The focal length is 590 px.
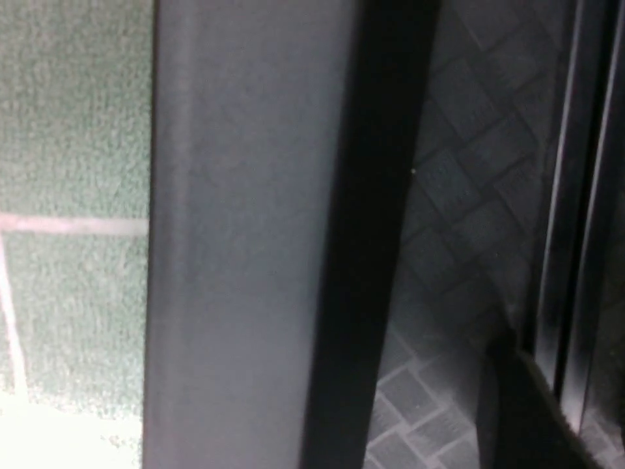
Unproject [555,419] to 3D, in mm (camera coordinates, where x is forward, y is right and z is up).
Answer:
(87, 37, -28)

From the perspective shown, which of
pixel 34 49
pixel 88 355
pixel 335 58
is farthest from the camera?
pixel 88 355

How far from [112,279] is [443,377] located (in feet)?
0.22

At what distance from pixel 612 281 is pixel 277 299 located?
64 millimetres

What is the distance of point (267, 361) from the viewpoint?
3.68 inches

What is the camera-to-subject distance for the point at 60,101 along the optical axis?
0.350ft

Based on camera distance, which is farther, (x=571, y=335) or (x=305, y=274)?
(x=571, y=335)

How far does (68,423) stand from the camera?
127mm

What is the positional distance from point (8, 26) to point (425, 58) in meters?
0.07

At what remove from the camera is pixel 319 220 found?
87 mm

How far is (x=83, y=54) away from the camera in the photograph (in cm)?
10.3

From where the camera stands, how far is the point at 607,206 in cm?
10.4

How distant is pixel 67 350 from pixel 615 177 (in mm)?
111

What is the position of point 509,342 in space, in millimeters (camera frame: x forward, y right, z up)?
(111, 38, -21)

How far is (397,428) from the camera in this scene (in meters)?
0.12

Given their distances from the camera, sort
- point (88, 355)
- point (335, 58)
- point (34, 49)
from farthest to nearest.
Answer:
point (88, 355)
point (34, 49)
point (335, 58)

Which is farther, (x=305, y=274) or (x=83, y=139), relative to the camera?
(x=83, y=139)

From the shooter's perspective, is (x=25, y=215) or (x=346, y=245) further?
(x=25, y=215)

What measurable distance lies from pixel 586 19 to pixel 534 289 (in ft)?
0.16

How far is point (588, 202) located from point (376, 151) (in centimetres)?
4.3

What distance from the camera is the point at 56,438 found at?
0.421ft

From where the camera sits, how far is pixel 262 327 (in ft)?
0.30

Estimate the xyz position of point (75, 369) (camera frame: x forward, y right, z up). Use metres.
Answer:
(0.123, -0.048, -0.027)
